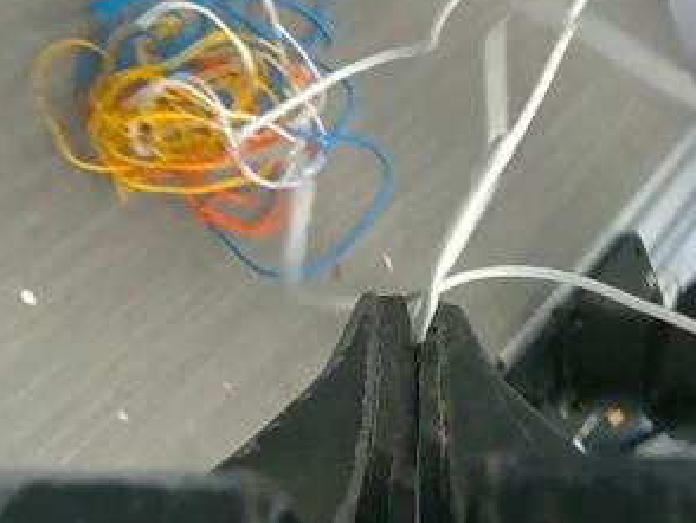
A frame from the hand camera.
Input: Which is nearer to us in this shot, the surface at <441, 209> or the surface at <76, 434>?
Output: surface at <76, 434>
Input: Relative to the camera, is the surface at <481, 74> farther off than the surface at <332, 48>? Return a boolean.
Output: True
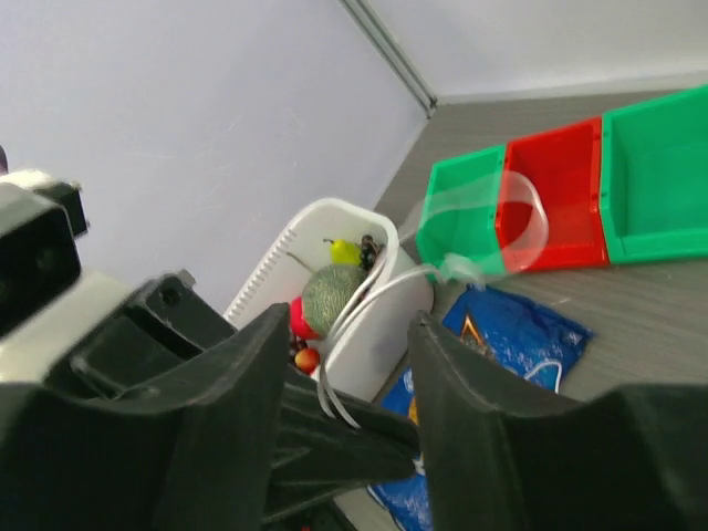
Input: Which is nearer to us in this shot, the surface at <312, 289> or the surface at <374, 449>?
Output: surface at <374, 449>
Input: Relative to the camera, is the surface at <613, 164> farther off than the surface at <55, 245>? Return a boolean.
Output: True
